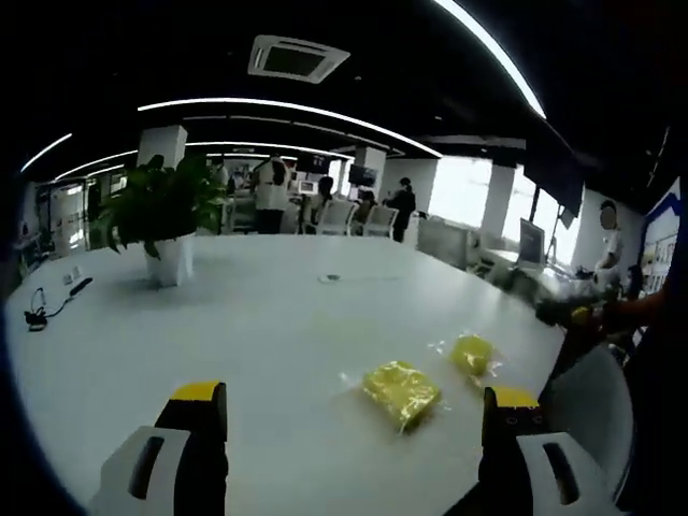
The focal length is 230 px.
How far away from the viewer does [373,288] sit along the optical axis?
2.069ft

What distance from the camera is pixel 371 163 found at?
532.0cm

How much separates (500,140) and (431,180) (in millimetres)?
2198

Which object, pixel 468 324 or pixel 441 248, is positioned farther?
pixel 441 248

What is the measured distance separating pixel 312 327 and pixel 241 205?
314.4 cm

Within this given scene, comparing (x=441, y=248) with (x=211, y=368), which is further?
(x=441, y=248)

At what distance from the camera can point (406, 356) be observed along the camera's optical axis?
38.3 centimetres

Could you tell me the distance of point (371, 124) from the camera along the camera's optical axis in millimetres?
3403

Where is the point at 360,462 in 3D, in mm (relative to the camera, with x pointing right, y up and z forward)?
(6, -202, 189)

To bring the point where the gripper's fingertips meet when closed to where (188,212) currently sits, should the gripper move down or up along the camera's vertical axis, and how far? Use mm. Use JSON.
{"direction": "up", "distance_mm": 205}

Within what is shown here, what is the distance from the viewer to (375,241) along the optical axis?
1.23 metres

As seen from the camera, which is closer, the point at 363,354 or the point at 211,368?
the point at 211,368

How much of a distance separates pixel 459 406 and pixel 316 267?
55.4 cm

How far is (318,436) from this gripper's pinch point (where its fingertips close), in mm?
164

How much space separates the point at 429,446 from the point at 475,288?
0.70 m

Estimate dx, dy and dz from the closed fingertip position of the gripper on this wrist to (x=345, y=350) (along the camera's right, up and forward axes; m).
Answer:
(-0.014, -0.073, 0.247)

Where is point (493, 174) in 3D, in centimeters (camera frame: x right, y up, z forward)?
(274.0, 204.9, 355.8)

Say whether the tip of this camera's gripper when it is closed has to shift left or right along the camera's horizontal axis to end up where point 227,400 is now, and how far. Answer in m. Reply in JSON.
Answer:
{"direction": "left", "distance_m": 0.160}

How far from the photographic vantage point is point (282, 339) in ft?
1.20

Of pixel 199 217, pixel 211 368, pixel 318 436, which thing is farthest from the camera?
pixel 199 217

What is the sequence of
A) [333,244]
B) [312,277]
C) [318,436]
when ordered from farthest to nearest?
[333,244]
[312,277]
[318,436]

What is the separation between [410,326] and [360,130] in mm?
5122

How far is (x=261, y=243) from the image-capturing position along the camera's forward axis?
84.2cm

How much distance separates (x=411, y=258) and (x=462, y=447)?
0.87 meters

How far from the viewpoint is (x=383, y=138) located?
176.96 inches

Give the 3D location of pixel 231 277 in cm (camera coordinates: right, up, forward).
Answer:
(-31.6, 0.1, 52.1)

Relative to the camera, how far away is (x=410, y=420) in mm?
253
